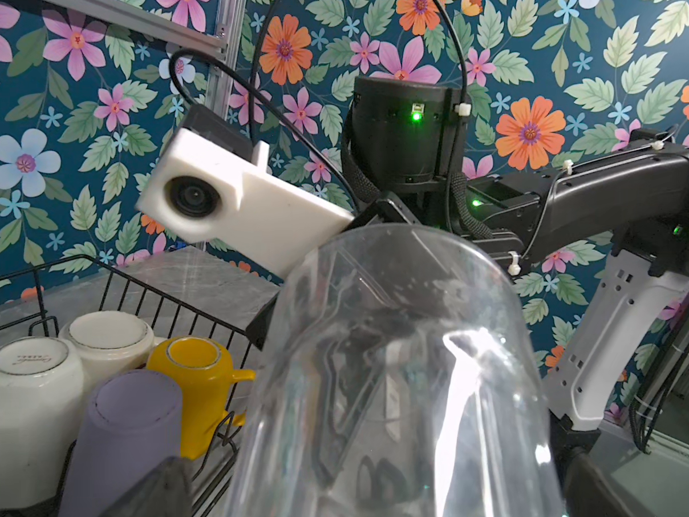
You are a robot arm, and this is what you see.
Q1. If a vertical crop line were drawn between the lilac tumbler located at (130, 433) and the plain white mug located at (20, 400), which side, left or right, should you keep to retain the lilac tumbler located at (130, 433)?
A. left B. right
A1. B.

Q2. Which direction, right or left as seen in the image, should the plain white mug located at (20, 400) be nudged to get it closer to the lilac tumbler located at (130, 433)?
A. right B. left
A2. A.

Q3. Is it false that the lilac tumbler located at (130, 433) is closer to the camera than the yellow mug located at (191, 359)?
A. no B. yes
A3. A.

